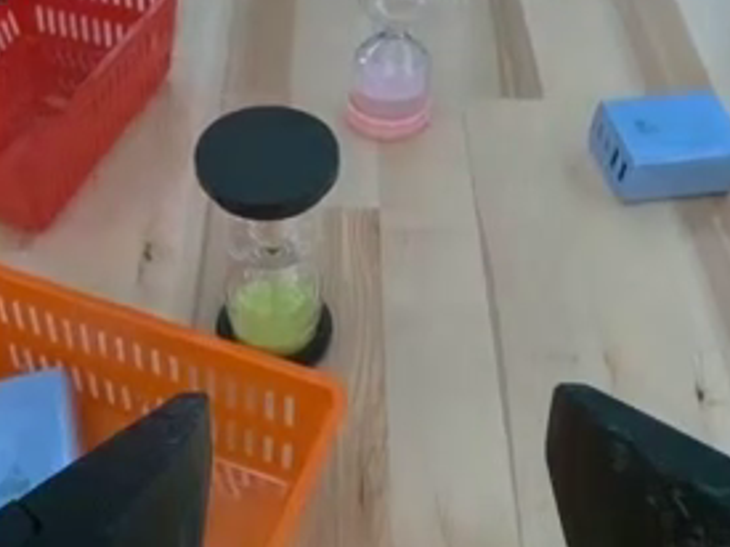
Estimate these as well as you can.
1. depth of point (94, 277)
Measure in cm. Number only.
36.5
2. Tell me whether point (224, 529) is closer to the camera than point (11, 197). Write 1 for yes and 0 for no.
1
3. What distance separates point (418, 293) from the camera? Measure in cm. Number only.
36.7
4. Is it point (38, 436) or point (41, 88) that's farther from the camera?
point (41, 88)
5. Tell me the distance between the camera and point (487, 458). Measure in cm. Number only.
31.9
